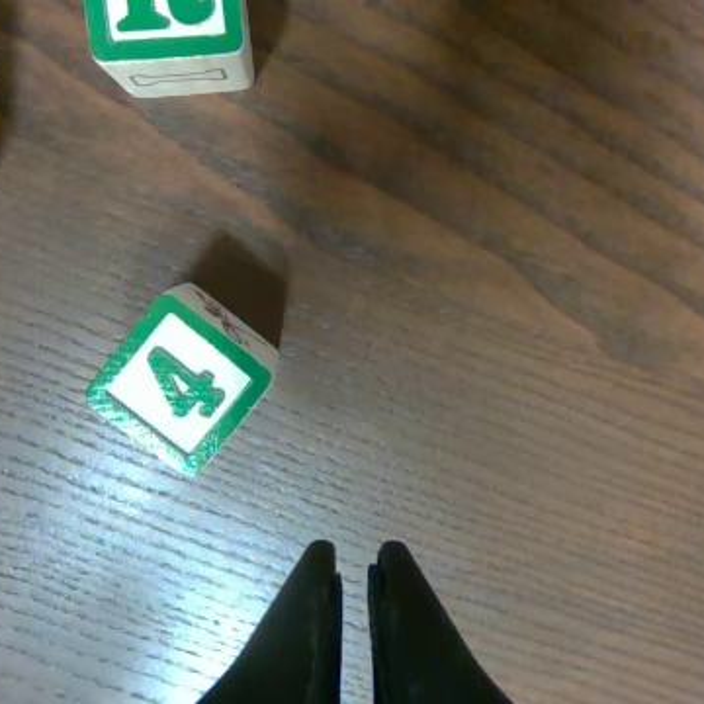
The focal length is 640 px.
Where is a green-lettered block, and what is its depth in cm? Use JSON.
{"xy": [178, 388], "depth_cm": 13.5}
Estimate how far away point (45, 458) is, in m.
0.165
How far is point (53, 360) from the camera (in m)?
0.161
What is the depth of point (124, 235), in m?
0.157
